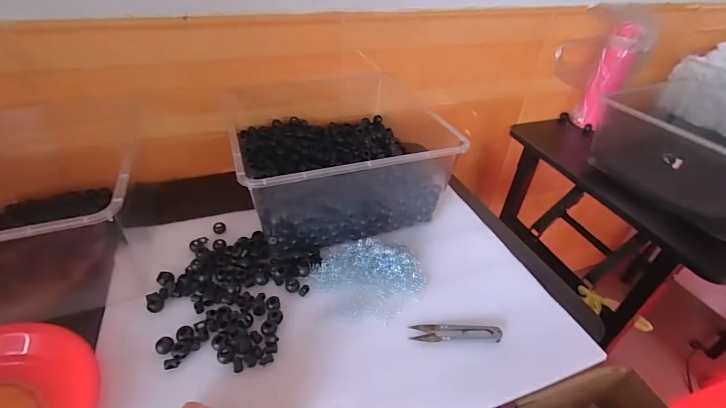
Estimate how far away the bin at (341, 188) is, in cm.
57.1
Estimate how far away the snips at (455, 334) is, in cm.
41.7
